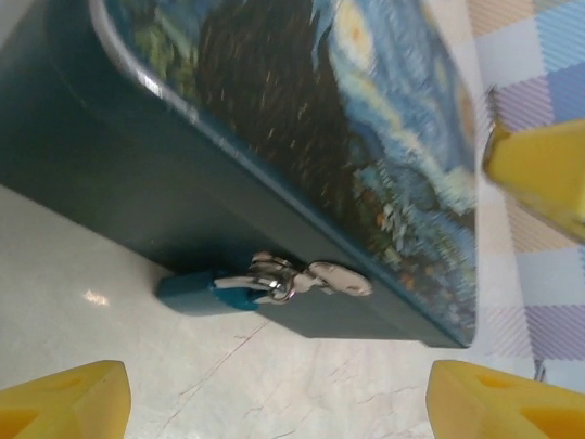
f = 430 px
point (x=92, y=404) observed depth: 75 millimeters.
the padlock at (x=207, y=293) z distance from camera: 129 millimeters.
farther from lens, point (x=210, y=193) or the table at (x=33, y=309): The table at (x=33, y=309).
